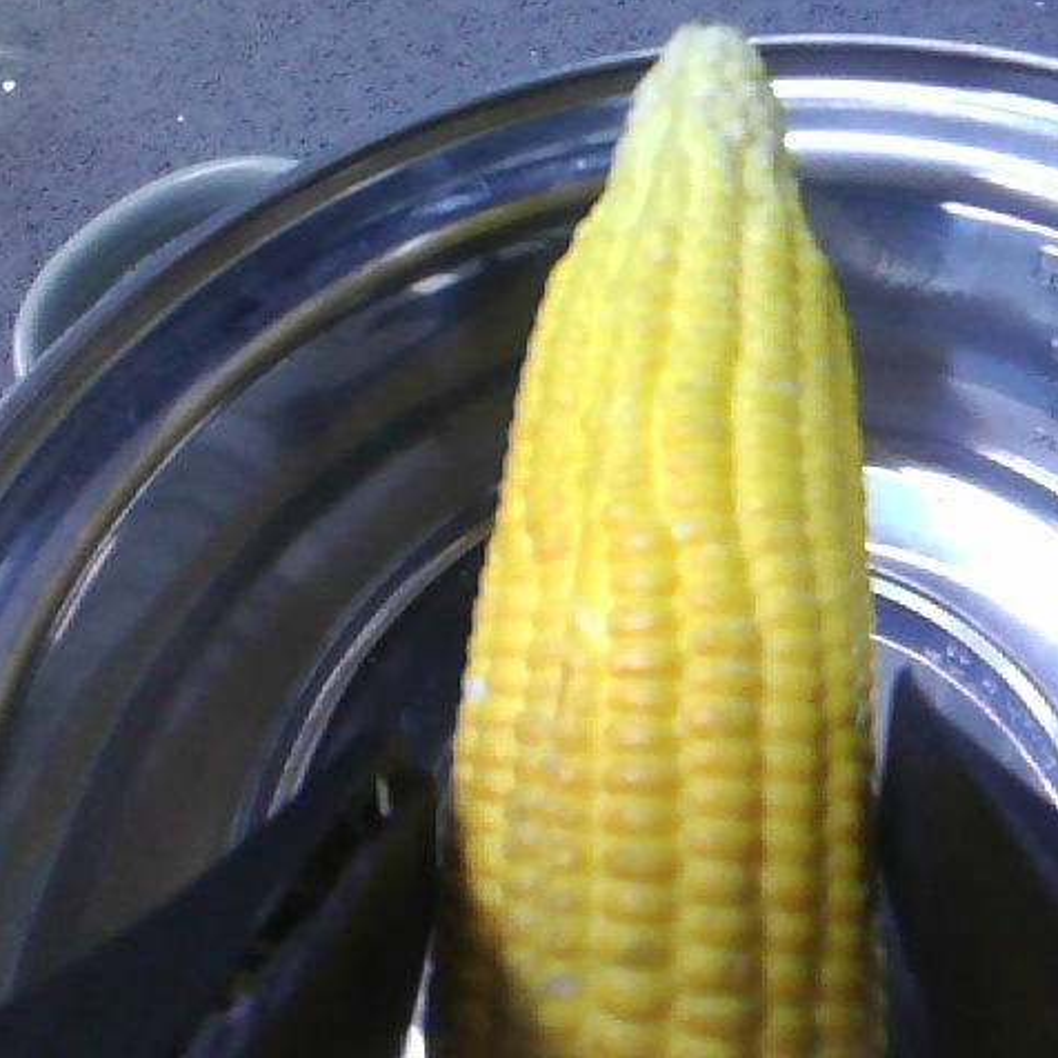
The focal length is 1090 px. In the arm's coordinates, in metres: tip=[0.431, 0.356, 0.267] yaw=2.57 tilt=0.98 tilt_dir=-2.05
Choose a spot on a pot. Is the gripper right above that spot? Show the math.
Pot: pixel (203, 547)
Going straight down, the gripper lands at: (657, 799)
Gap right in the picture: about -0.081 m
Gap up in the picture: about 0.060 m
Picture right, in the arm's axes = (cos(yaw), sin(yaw)) = (cos(2.57), sin(2.57)) = (-0.841, 0.541)
Picture up, in the arm's axes = (-sin(yaw), cos(yaw)) = (-0.541, -0.841)
Move = gap right * picture right + gap up * picture up = -0.081 * (-0.841, 0.541) + 0.060 * (-0.541, -0.841) = (0.036, -0.094) m
Target = tip + move = (0.431, 0.356) + (0.036, -0.094) = (0.467, 0.262) m
Distance to move = sqrt(0.036^2 + (-0.094)^2) = 0.101 m
Lined up (within 0.02 m)? 0.101 >= 0.02, so no
